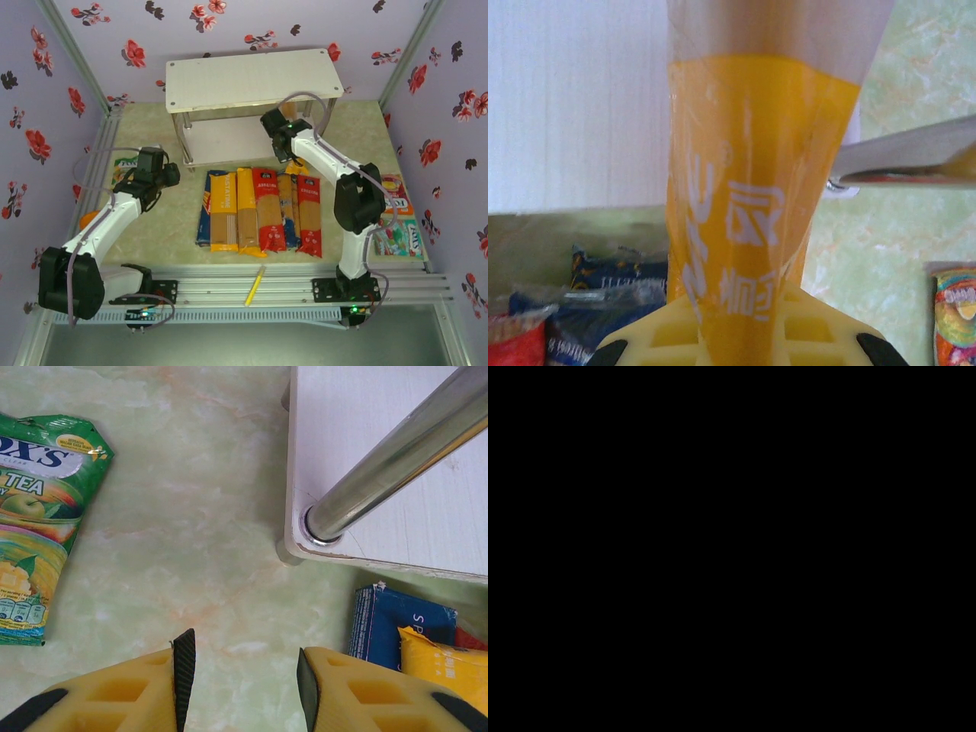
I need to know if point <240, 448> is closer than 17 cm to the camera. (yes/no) no
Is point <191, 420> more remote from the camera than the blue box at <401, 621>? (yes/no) yes
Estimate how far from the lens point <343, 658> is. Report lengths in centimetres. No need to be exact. 8 cm
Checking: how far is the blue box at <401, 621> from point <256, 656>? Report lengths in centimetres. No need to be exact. 11 cm
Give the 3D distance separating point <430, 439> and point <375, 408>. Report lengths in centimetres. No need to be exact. 16 cm
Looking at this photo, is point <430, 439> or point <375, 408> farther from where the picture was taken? point <375, 408>
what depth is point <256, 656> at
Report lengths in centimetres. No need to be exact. 23 cm
